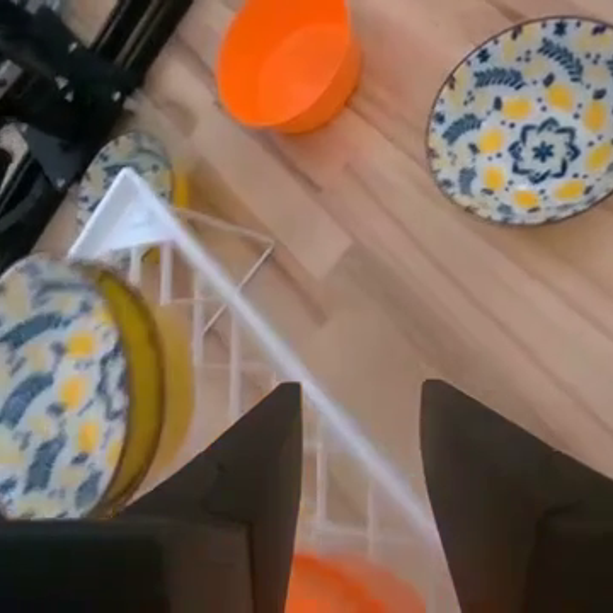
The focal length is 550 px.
### Using the camera on my hand, how far up or down is the patterned bowl at x=542, y=120 from where I point? Use millimeters. Use a full sentence.
Viewed through the wrist-mounted camera, the patterned bowl at x=542, y=120 is displaced vertically from the gripper's boresight by 47mm up.

### does the gripper need to shift left to line up with the patterned bowl at x=542, y=120
True or false?
false

### Going 190mm along the direction the fingers point: short of the orange bowl at x=286, y=67 still? True or false?
true

